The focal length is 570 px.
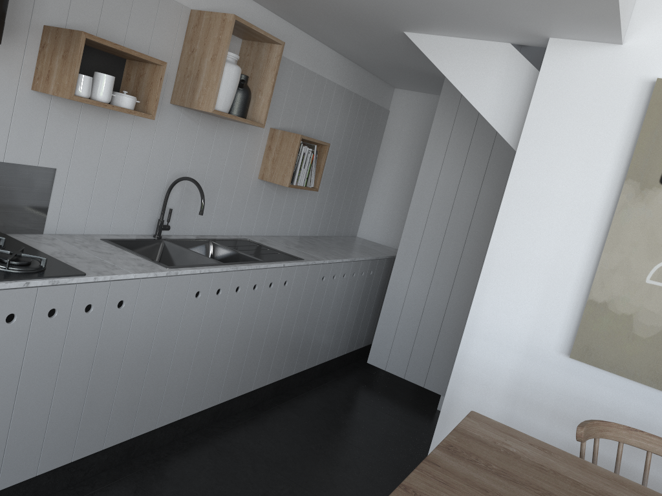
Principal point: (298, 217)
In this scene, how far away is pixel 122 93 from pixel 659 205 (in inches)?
89.3

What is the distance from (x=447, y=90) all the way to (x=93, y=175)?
2552 millimetres

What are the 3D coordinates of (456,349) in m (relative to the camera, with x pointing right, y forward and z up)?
(1.10, 3.97, -0.92)

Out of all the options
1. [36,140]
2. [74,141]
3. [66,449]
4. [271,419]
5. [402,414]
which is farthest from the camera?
[402,414]

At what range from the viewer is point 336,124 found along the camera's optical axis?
4455 mm

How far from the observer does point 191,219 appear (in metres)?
3.33

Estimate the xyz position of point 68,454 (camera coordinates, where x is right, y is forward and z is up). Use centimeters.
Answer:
(-89, 222, -93)

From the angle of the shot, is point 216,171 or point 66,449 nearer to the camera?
point 66,449

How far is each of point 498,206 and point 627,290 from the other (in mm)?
1539

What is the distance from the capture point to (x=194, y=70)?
2.87 metres

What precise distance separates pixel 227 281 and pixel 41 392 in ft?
3.29

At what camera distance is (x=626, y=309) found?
2.36 m

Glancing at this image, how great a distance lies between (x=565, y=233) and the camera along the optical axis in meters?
2.54

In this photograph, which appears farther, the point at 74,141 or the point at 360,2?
the point at 360,2

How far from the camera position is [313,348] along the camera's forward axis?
385 centimetres

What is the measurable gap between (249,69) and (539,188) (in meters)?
1.68

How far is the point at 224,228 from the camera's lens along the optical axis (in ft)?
11.8

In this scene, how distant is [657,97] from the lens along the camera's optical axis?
2330 mm

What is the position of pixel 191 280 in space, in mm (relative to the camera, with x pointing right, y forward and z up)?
(-480, 2565, -284)

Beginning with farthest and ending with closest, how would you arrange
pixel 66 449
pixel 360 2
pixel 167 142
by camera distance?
1. pixel 167 142
2. pixel 360 2
3. pixel 66 449

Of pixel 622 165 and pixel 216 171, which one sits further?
pixel 216 171

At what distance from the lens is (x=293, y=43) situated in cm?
372

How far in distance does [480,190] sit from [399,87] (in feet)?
5.11
